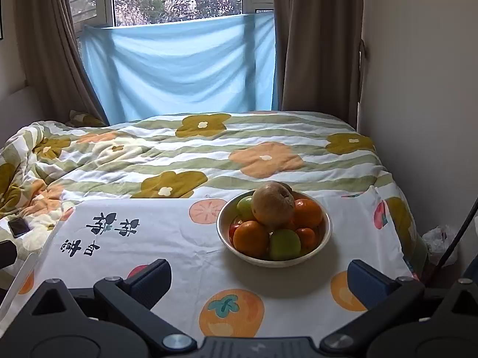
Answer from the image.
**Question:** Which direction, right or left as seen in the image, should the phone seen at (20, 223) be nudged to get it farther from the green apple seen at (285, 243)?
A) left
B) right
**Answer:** A)

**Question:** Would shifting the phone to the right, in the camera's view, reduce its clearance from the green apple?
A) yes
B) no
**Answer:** A)

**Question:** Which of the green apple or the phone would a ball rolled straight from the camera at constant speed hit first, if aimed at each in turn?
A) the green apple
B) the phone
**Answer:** A)

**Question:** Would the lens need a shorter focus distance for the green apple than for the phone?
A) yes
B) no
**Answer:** A)

